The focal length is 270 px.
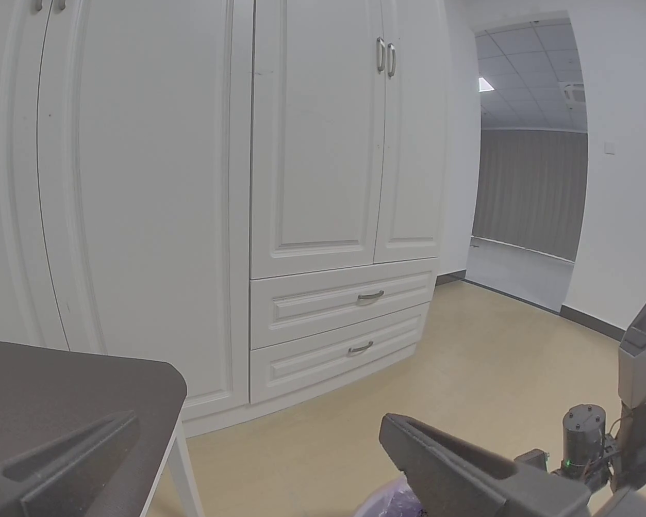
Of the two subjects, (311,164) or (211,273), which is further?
(311,164)

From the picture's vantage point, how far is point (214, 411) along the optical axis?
591mm

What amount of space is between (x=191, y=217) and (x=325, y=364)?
0.589m

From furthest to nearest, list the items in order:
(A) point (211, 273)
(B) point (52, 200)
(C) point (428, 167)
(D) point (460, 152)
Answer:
1. (D) point (460, 152)
2. (C) point (428, 167)
3. (A) point (211, 273)
4. (B) point (52, 200)

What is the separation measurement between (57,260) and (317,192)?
56.7 cm

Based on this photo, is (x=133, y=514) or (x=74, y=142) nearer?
(x=133, y=514)

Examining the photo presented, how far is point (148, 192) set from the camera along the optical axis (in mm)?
408

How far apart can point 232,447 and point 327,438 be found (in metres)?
0.270

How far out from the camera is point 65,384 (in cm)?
17.7

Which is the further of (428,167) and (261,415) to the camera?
(428,167)

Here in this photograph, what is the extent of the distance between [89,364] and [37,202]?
12.22 inches

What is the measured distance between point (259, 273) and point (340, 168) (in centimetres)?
32.9

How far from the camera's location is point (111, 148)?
0.351 metres

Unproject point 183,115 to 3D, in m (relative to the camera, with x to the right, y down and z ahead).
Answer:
(-0.241, -0.271, 0.418)

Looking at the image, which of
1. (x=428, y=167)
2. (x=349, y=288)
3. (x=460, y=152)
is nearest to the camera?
(x=349, y=288)

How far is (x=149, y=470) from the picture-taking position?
0.138 metres

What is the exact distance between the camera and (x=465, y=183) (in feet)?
7.389

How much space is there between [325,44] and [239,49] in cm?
23.0

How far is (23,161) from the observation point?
0.255 meters

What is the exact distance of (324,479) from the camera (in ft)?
1.751

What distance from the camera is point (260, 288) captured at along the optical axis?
1.967ft

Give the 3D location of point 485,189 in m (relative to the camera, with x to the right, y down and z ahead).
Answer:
(3.916, -1.674, 6.089)

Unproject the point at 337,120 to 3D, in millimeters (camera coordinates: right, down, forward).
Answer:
(45, -337, 635)
